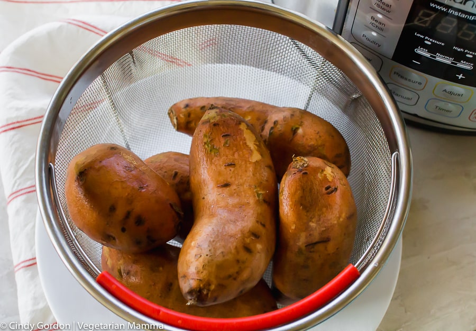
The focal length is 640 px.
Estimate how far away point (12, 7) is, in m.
0.583
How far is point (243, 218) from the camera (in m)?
0.362
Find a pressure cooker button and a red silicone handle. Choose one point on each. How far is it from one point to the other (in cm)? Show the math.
Pressure cooker button: pixel (444, 108), depth ~ 43.8 cm
Red silicone handle: pixel (231, 323), depth ~ 33.1 cm
Offset in the image plane ~ 18.9 cm
Depth offset = 43.8 - 33.1 = 10.7 cm
Straight-line distance = sqrt(offset in the image plane**2 + depth offset**2) = sqrt(18.9**2 + 10.7**2) = 21.7 cm
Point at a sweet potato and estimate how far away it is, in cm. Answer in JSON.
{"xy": [228, 210], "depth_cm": 36.6}
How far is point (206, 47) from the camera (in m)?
0.482
